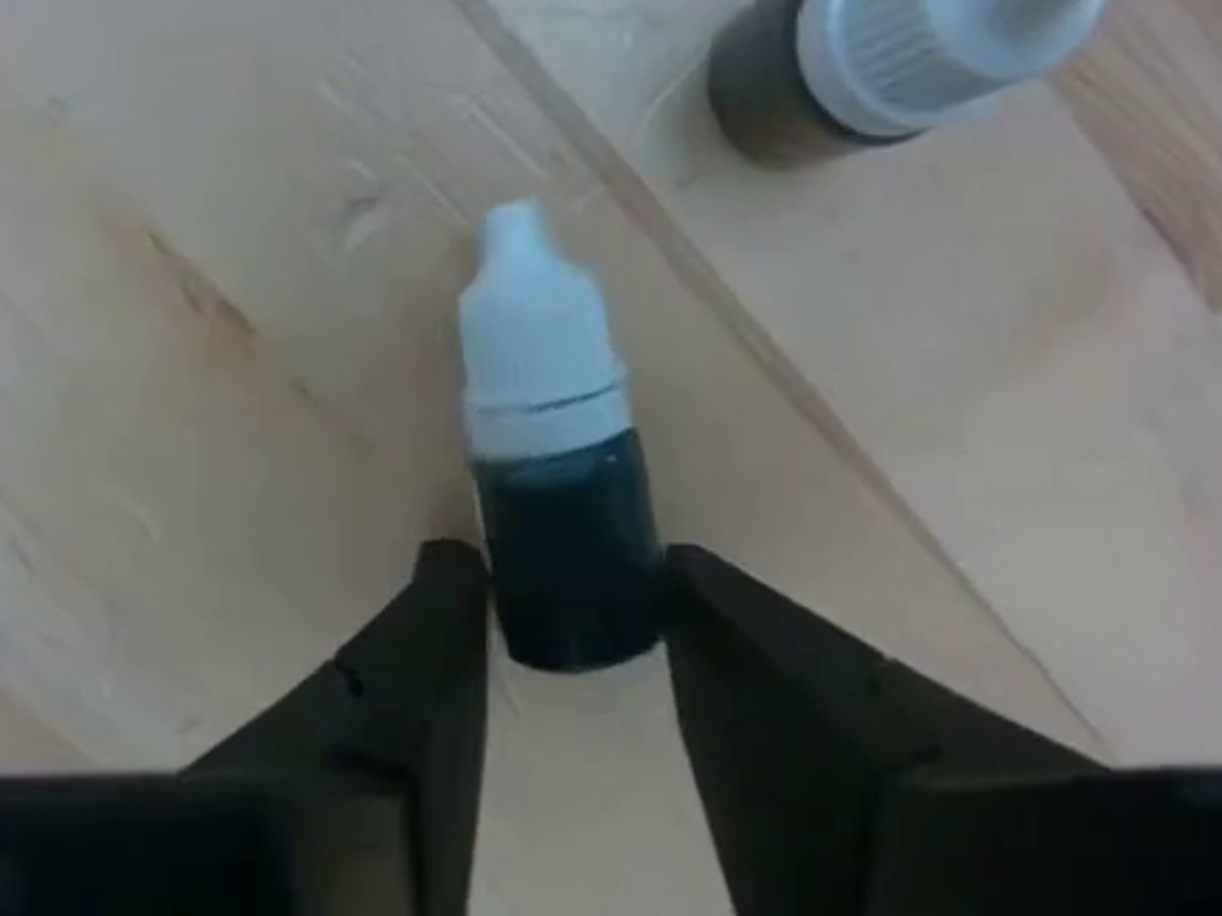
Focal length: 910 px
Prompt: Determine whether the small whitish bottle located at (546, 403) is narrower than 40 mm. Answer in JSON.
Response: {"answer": true}

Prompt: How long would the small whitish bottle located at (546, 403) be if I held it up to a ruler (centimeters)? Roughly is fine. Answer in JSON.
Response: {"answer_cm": 5}

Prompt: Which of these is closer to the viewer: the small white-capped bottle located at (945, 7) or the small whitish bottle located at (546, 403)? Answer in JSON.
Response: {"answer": "small white-capped bottle"}

